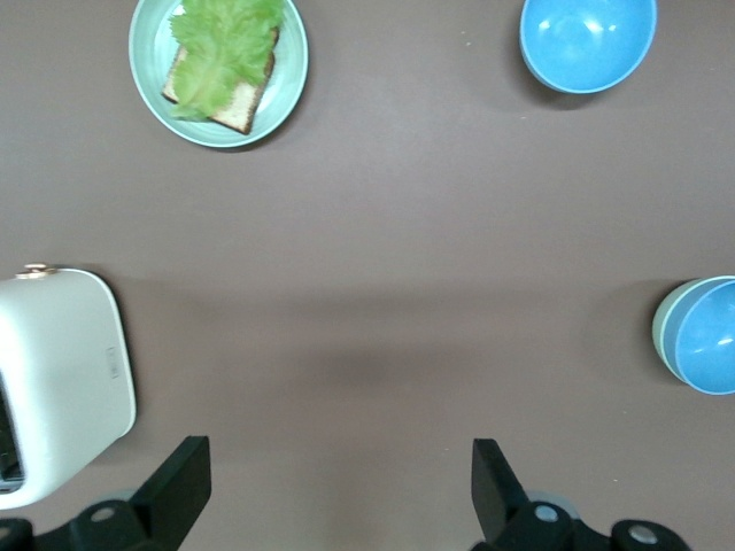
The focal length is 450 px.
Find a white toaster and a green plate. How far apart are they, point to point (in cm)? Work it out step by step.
White toaster: pixel (67, 396), depth: about 46.6 cm
Green plate: pixel (154, 46), depth: about 50.2 cm
Difference in the image plane: about 39.6 cm
Depth difference = 50.2 - 46.6 = 3.6 cm
Total distance = sqrt(difference in the image plane^2 + depth difference^2) = sqrt(39.6^2 + 3.6^2) = 39.8 cm
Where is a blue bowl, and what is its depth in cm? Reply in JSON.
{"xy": [580, 45], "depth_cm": 49.0}
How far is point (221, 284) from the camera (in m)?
0.568
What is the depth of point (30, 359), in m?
0.422
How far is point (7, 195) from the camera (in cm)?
55.6
